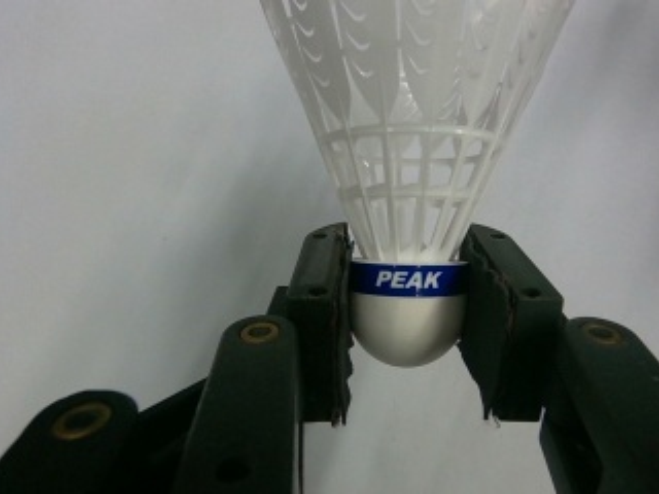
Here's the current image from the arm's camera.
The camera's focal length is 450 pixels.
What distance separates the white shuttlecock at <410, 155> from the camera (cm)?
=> approximately 6.5 centimeters
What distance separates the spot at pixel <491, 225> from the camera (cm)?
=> approximately 18.9 centimeters
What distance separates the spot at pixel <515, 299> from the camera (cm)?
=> approximately 7.0 centimeters
